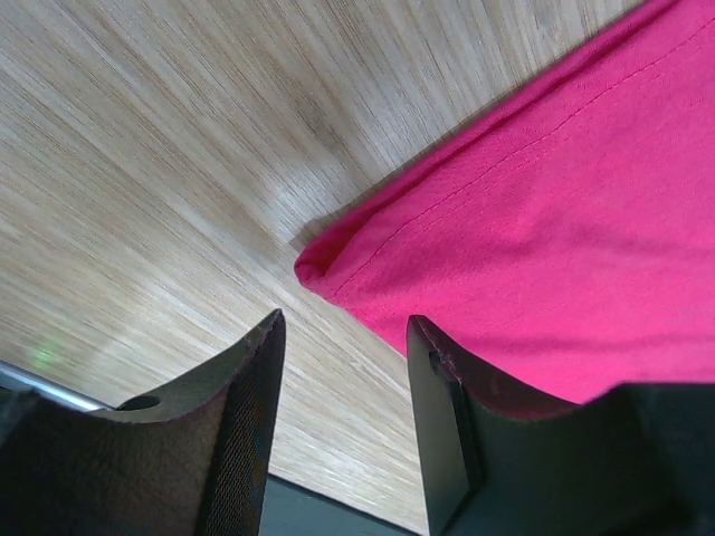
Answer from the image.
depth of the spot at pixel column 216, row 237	5.8 in
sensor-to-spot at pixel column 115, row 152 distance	4.8 in
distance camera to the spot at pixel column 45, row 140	4.6 in
